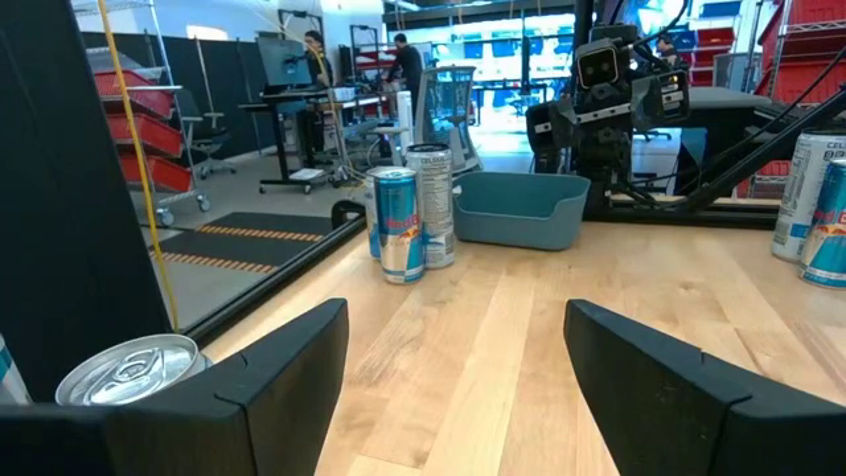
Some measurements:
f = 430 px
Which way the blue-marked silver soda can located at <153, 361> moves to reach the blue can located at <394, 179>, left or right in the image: right.
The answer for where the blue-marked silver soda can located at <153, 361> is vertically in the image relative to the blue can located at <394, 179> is down.
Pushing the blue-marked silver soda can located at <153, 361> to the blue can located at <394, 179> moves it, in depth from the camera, farther
